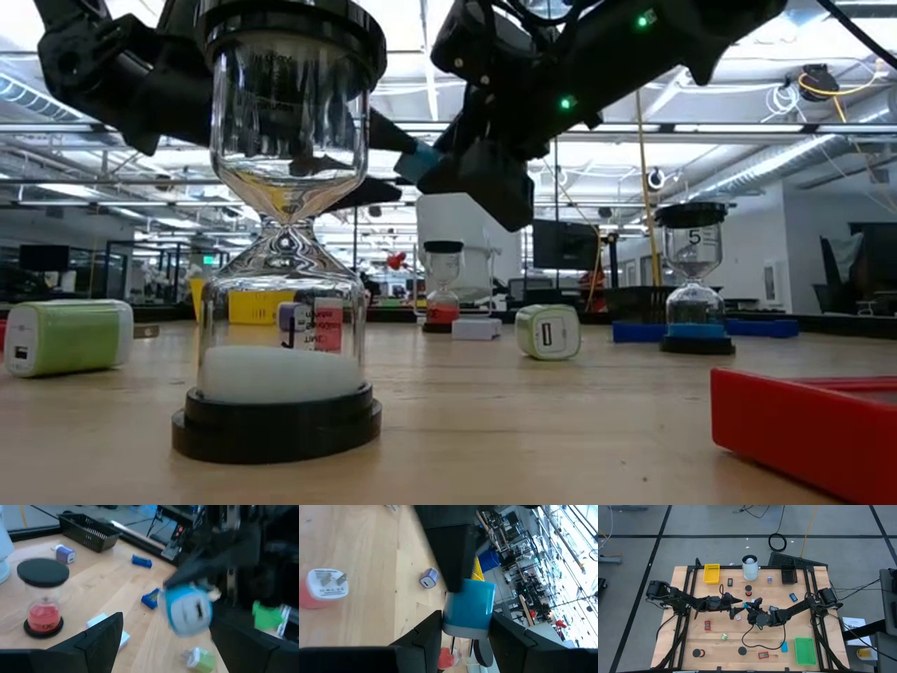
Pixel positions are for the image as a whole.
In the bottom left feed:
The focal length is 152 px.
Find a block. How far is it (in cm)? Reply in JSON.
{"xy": [189, 610], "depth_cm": 9.6}
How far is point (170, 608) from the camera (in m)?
0.094
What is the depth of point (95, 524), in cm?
49.9
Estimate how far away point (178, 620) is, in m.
0.096
